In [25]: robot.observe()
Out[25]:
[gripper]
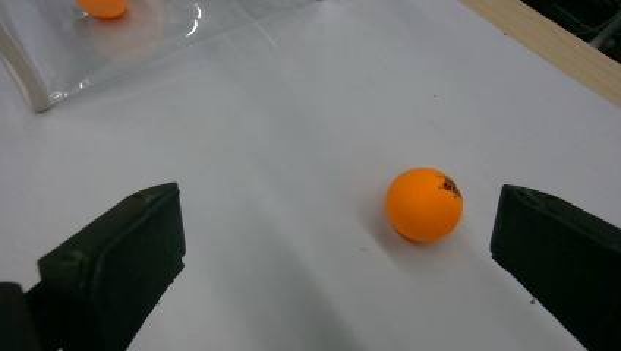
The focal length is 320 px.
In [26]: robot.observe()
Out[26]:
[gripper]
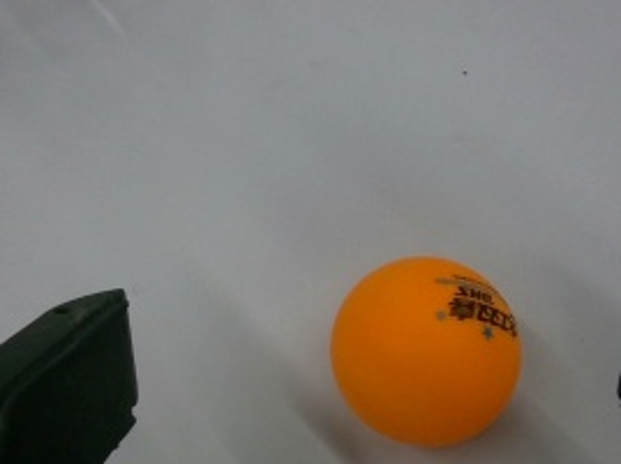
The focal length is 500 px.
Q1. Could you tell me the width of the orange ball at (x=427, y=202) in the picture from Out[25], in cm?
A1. 3.9 centimetres

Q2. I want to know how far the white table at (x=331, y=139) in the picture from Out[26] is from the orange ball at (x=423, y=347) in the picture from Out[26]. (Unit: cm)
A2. 8.8 centimetres

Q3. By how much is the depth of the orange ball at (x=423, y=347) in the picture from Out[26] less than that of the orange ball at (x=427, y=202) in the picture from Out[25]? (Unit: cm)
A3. 6.4 centimetres

